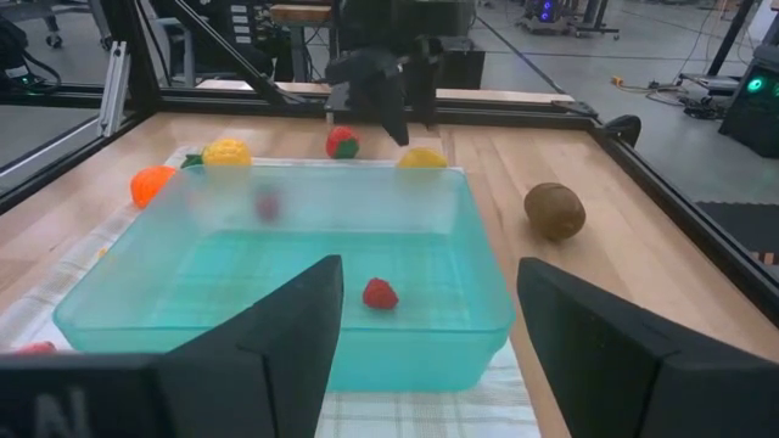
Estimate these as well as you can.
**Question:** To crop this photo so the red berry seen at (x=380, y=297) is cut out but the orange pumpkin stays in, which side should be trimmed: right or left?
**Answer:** right

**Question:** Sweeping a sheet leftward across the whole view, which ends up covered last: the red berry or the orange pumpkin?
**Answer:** the orange pumpkin

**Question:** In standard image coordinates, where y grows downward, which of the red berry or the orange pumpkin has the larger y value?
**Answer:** the red berry

